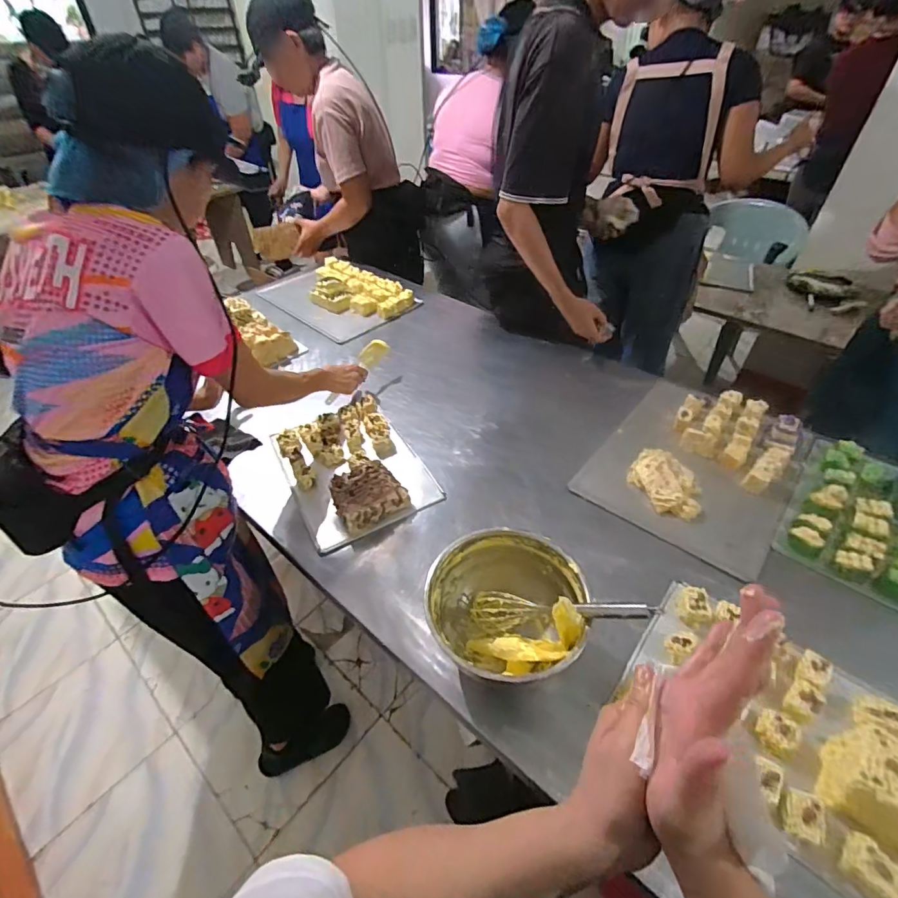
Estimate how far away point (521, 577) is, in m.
0.570
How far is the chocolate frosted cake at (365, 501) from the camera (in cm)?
84.6
